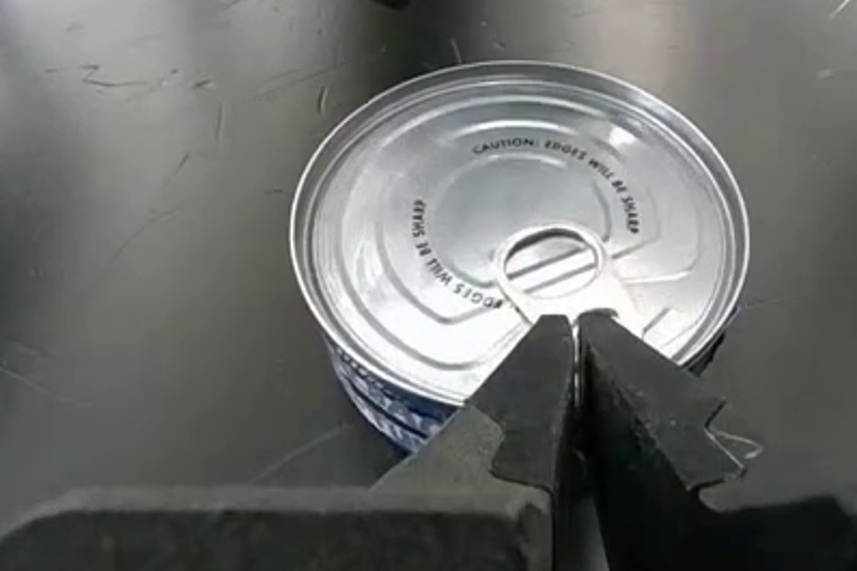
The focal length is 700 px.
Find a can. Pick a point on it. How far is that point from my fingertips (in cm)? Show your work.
Where the fingertips would meet: pixel (576, 344), depth ≈ 11.0 cm
Can: pixel (517, 195), depth ≈ 12.8 cm
Forward = object depth - fingertip depth = 12.8 - 11.0 = 1.8 cm
Right of the fingertips ≈ -0.9 cm
Down from the fingertips ≈ -2.4 cm
Total distance = √(forward² + right² + down²) = √(1.8² + (-0.9)² + (-2.4)²) = 3.1 cm
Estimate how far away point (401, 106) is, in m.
0.136
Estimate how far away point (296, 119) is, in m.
0.200
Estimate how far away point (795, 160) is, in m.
0.187
